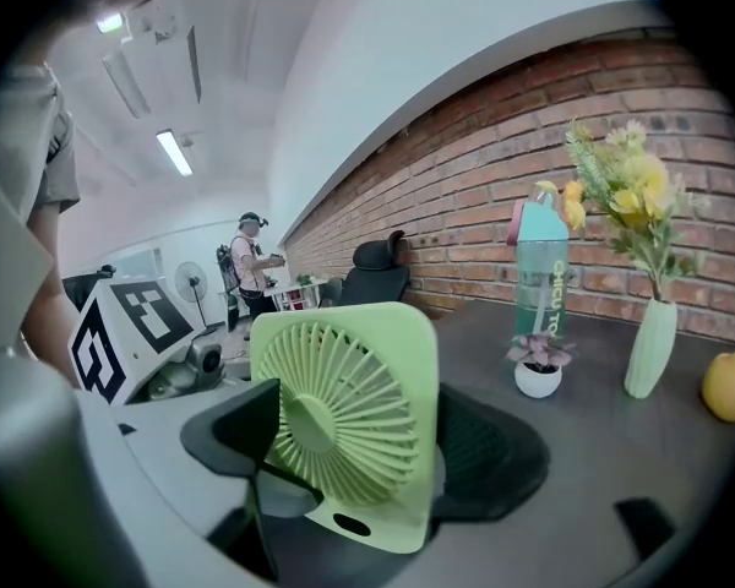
Question: Estimate how far the surface at column 350, row 206 lies from the surface at column 272, row 195 in the physical scene.
Answer: The direct distance between the surface at column 272, row 195 and the surface at column 350, row 206 works out to 2.667 m.

Question: Estimate how far the surface at column 357, row 189 lies from the surface at column 210, row 385 in the physical scene.
Answer: The direct distance between the surface at column 210, row 385 and the surface at column 357, row 189 works out to 1.144 m.

Question: Estimate how far the surface at column 371, row 229 lies from the surface at column 488, row 387 in the physical scene.
Answer: The direct distance between the surface at column 488, row 387 and the surface at column 371, row 229 works out to 0.936 m.

Question: Between the surface at column 210, row 385 and the surface at column 357, row 189, which is at greater depth?
Answer: Comparing the surface at column 357, row 189 and the surface at column 210, row 385, the more distant object is the surface at column 357, row 189.

Question: Which of these is closer to the viewer: the surface at column 488, row 387 or the surface at column 350, row 206?
Answer: Of the two, the surface at column 488, row 387 and the surface at column 350, row 206, the one nearest the camera is the surface at column 488, row 387.

Question: Range to the surface at column 333, row 358?
Answer: The surface at column 333, row 358 sits 0.083 m from the camera.

Question: Order the surface at column 272, row 195 and the surface at column 371, row 229 by distance to the camera: which is closest?
Answer: The surface at column 272, row 195 and the surface at column 371, row 229 differ in depth, and the closer of them is the surface at column 371, row 229.

